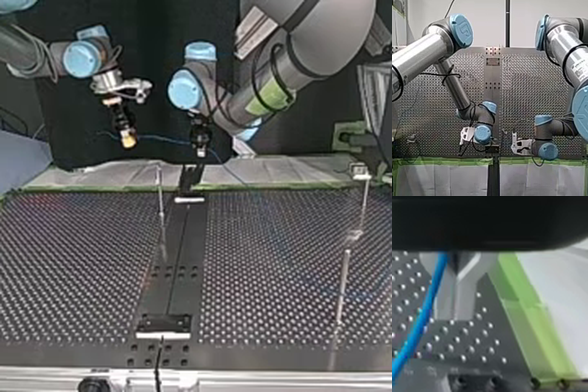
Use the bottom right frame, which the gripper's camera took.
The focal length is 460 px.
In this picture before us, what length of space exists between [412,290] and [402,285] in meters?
0.011

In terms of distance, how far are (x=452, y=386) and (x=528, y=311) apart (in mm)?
148

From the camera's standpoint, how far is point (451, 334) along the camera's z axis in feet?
1.340

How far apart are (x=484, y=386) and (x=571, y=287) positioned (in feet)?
0.712

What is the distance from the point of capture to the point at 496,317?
0.451 metres

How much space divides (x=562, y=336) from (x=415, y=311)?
15.2 centimetres

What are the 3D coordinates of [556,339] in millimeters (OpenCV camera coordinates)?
(63, 44, 467)

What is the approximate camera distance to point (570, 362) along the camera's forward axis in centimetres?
45.1

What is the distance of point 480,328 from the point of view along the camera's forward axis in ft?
1.412

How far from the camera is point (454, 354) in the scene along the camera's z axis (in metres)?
0.393

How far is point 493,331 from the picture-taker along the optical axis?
436mm

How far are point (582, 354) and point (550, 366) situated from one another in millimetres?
48

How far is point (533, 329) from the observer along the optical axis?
462mm

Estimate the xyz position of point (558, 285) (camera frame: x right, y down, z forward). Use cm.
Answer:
(7.5, -1.0, 54.0)

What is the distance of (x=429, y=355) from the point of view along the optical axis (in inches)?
14.97

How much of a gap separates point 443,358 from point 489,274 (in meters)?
0.141

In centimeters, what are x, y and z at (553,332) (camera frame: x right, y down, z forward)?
(6.1, 3.8, 47.1)

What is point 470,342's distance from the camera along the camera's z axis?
412 millimetres
